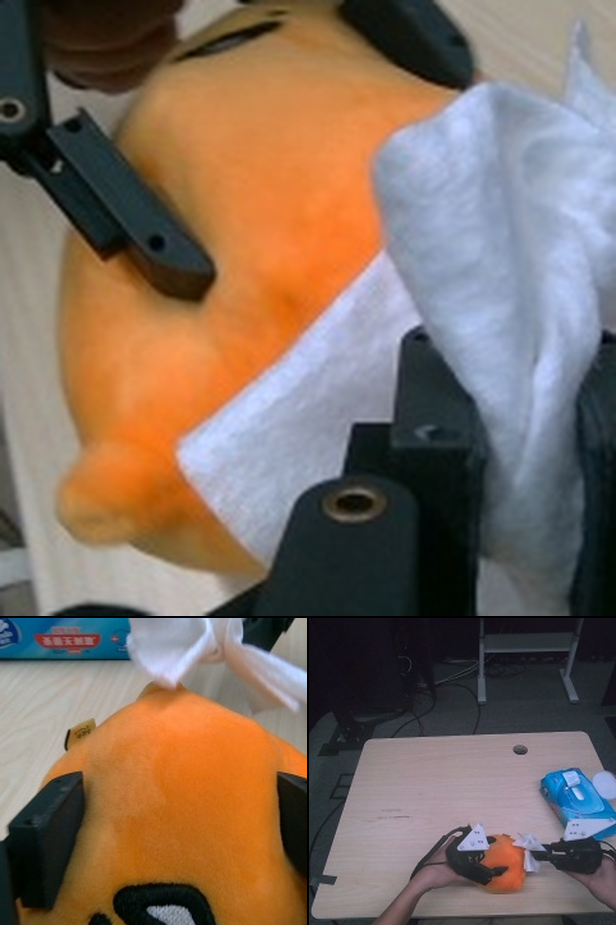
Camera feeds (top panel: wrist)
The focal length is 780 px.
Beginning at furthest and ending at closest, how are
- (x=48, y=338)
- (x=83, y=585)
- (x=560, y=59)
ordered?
(x=560, y=59), (x=48, y=338), (x=83, y=585)

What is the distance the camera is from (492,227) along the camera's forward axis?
0.084 metres

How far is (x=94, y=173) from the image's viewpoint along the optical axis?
150mm

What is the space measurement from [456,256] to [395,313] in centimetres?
2.0

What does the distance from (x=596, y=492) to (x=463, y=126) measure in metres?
0.042

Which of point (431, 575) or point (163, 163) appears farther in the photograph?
point (163, 163)

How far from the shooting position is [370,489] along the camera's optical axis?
0.069 metres

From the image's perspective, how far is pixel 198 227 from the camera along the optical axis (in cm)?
15.1

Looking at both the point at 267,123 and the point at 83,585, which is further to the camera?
the point at 83,585

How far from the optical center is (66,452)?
9.14 inches

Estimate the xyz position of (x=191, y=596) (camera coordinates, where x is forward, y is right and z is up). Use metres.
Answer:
(0.194, -0.027, -0.070)

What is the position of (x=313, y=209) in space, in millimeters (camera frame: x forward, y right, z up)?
(138, 1, 17)

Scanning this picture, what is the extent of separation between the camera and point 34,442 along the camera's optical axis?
0.780ft

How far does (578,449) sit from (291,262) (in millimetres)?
68

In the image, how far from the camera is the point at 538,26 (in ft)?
1.030

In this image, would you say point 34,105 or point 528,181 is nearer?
point 528,181

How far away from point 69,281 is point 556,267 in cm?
10.7

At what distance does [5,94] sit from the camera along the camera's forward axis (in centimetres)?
15.2

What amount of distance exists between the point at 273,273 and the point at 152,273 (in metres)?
0.025

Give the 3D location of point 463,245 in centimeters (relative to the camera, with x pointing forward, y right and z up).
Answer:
(8.4, 1.7, 0.7)

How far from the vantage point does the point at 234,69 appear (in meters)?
0.162

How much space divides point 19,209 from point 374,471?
264 millimetres

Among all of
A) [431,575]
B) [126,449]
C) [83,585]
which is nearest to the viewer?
[431,575]
